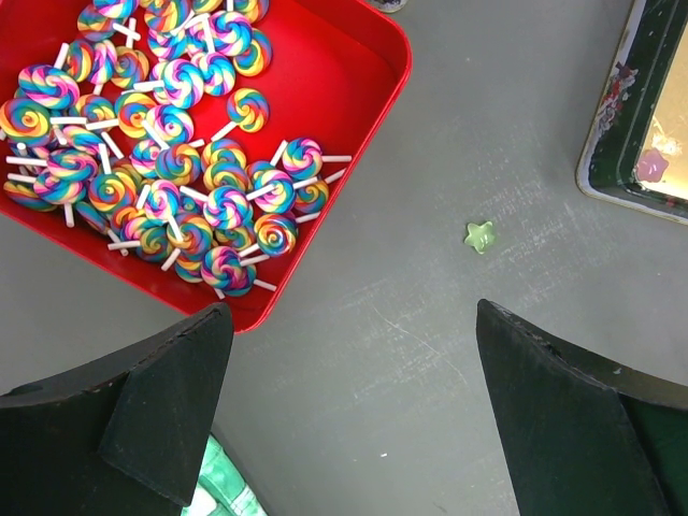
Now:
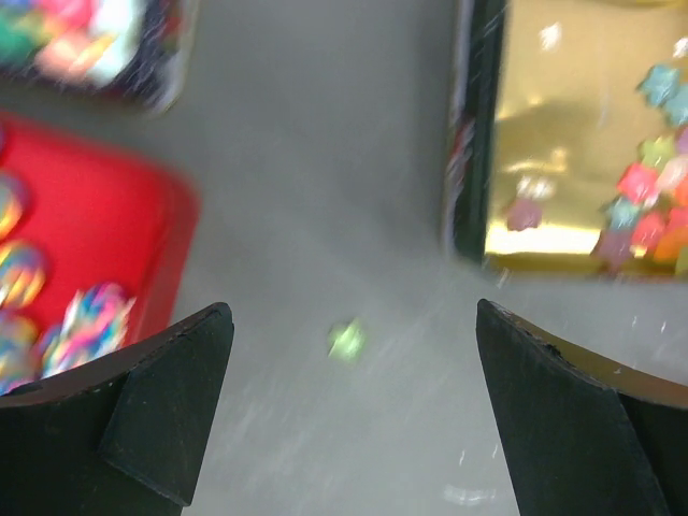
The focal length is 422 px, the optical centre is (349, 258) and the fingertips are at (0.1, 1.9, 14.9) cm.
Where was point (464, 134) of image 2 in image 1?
[624, 82]
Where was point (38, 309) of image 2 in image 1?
[252, 144]
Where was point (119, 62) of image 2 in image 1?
out of view
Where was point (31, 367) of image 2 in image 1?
[242, 182]
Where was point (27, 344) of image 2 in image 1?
[241, 165]
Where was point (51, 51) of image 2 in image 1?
out of view
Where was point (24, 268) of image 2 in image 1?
[254, 107]
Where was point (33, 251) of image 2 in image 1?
[263, 98]
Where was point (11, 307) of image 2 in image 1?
[241, 131]
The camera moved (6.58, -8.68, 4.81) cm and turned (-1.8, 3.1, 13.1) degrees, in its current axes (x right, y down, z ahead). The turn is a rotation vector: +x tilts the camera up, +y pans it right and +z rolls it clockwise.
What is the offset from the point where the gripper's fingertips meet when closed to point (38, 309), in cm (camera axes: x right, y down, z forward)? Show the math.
In image 1: (252, 144)
Lens distortion: small
Without the rotation = (252, 144) rotated by (1.8, -3.1, -13.1) degrees = (201, 156)
Shift in x = 201 - 38 = 163 px
Pixels from centre = 201 - 349 = -148 px
Depth = (focal length · move right - pixels from centre · move ahead) / shift = (422 · 6.58 - (-148) · 4.81) / 163 = (2776.76 - (-711.88)) / 163 = 3488.64 / 163 = 21.4 cm
Right of the camera ≈ -16.1 cm
Down from the camera ≈ 2.6 cm
Offset = (right, down, depth) - fingertips = (-16.1, 2.6, 21.4) - (0.1, 1.9, 14.9) = (-16.2, 0.7, 6.5) cm
Between the fingers? no
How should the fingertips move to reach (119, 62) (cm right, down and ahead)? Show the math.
In image 1: out of view, so can't triangulate
Estimated depth ≈ 18.3 cm
Right of the camera ≈ -10.1 cm
Down from the camera ≈ -8.6 cm
Offset = (right, down, depth) - fingertips = (-10.1, -8.6, 18.3) - (0.1, 1.9, 14.9) = (-10.2, -10.5, 3.4) cm
Between the fingers? no
